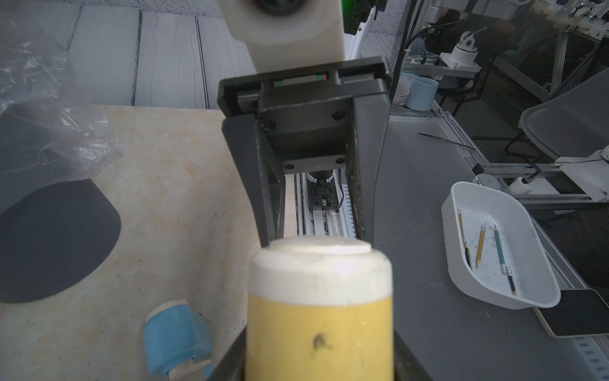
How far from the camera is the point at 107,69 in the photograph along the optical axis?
1.970 ft

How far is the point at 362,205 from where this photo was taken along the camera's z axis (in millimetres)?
112

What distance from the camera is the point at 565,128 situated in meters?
0.86

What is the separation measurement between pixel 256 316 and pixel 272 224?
61 millimetres

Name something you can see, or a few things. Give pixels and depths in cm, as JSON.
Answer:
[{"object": "yellow sharpener", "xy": [319, 329], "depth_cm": 5.4}]

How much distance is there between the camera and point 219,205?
1.512 ft

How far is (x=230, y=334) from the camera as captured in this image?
327 mm

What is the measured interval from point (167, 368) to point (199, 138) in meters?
0.49

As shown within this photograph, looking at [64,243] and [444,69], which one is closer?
[64,243]

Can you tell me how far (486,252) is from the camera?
1.510 feet

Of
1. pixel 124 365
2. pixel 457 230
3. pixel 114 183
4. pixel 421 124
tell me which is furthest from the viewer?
pixel 421 124

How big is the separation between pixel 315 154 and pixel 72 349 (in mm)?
429

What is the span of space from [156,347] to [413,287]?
0.40 m

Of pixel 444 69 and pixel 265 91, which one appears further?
pixel 444 69

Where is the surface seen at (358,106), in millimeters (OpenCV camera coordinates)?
(25, -47, 112)

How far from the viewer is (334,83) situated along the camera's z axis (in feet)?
0.38

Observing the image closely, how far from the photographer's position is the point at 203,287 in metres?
0.36

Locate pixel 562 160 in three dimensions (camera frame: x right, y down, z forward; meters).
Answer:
(0.744, -0.118, 0.633)
